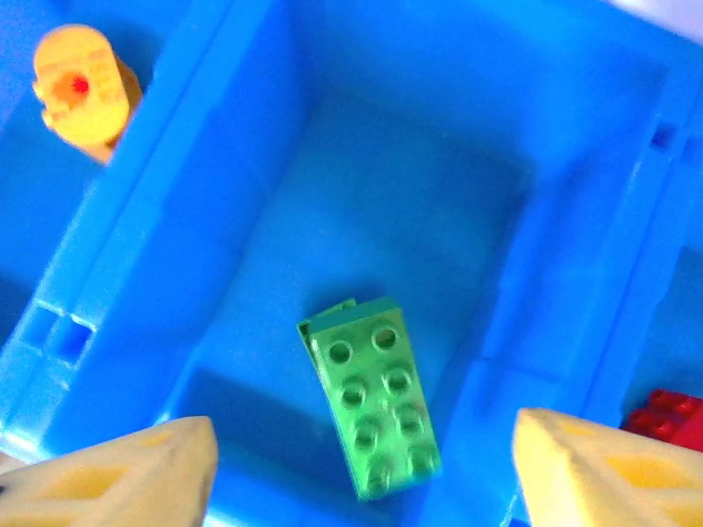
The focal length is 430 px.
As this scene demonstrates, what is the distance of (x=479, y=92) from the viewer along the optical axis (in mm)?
198

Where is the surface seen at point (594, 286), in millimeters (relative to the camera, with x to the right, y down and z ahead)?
(77, 7, 135)

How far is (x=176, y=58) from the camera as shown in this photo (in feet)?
0.45

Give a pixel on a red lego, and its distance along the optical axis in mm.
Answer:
[670,419], 215 mm

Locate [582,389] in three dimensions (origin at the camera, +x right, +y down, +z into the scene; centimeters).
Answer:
(7.0, 3.9, 13.0)

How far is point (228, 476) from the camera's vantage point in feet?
0.65

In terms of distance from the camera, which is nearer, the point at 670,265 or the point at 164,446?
the point at 164,446

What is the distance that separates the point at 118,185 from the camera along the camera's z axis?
0.433 ft

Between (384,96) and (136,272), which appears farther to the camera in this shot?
(384,96)

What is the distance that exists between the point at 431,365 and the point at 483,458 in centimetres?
8.6

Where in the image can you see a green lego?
(375, 409)

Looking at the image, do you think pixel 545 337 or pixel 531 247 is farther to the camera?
pixel 531 247

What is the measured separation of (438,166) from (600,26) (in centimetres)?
11.1

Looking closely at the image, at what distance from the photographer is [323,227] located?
9.55 inches

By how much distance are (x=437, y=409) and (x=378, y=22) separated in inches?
7.20

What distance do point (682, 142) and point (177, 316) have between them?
198 millimetres

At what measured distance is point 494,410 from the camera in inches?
6.35

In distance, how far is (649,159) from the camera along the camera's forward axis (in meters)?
0.14

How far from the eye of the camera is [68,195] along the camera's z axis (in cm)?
24.0
